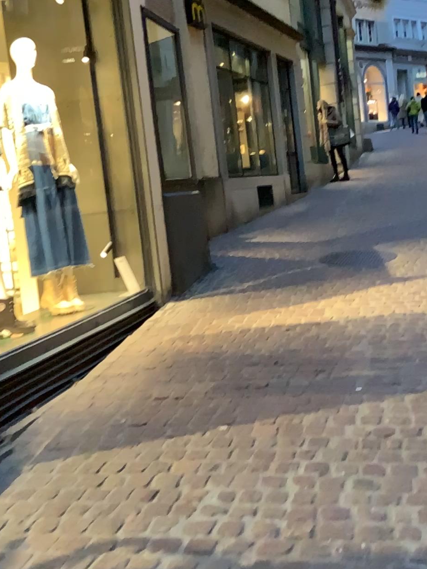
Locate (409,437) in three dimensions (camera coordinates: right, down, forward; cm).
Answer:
(78, 61, 296)

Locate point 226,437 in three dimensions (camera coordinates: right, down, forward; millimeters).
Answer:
(57, 649, 3187)

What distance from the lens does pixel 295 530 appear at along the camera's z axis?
95.1 inches

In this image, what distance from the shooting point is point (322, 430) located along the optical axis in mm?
3144

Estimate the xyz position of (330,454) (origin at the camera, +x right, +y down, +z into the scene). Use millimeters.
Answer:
(455, 662, 2919)

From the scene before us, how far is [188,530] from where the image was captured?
2.50 meters

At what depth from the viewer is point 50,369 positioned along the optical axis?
4.10 metres

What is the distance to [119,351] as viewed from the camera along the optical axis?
4.52 meters

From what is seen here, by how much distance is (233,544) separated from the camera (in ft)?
7.82

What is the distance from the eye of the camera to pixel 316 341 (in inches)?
171

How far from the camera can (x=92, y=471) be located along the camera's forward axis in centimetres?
302

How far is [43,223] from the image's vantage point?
196 inches
